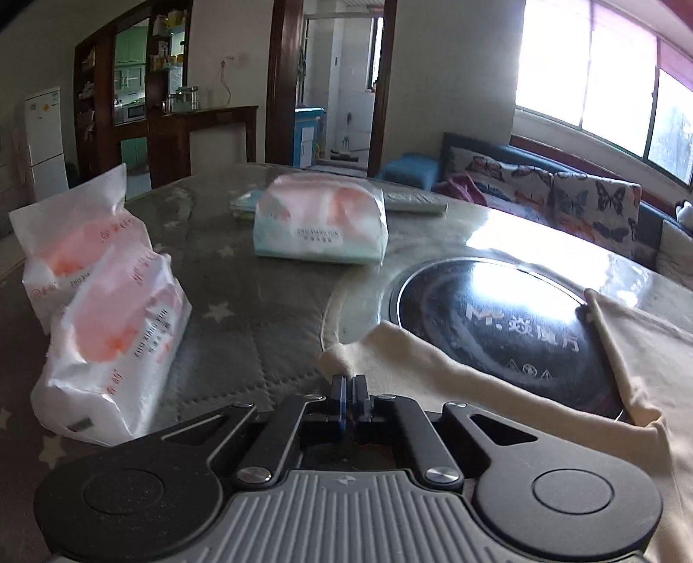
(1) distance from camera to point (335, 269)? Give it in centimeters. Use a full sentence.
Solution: In this image, the depth of point (335, 269) is roughly 28.2 centimeters.
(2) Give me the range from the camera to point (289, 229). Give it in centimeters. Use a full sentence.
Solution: Point (289, 229) appears at a camera distance of 26.5 centimeters.
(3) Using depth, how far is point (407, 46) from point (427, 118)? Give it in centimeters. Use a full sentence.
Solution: Point (407, 46) and point (427, 118) are 48.8 centimeters apart.
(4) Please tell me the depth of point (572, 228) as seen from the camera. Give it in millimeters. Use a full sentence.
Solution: The range from the camera to point (572, 228) is 1383 millimeters.
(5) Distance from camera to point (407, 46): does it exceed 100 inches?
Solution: no
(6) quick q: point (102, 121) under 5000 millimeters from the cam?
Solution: yes
